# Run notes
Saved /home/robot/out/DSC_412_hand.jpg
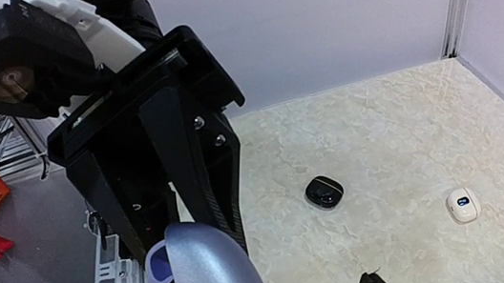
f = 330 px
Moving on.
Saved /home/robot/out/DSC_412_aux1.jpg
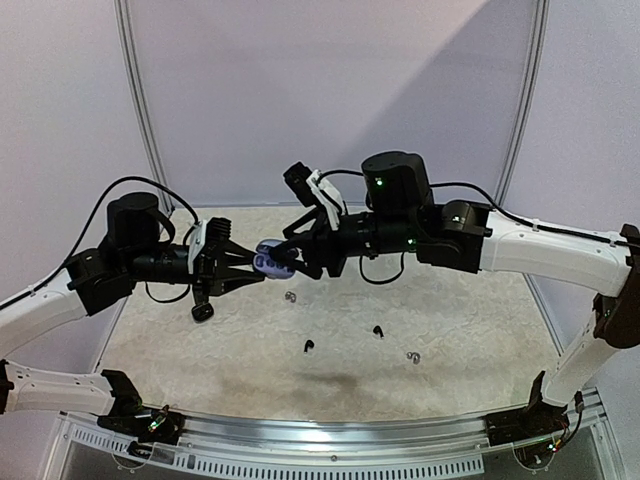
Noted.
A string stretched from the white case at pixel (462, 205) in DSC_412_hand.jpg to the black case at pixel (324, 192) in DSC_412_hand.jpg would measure 0.208m.
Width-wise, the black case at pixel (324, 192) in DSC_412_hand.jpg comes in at 0.053m.
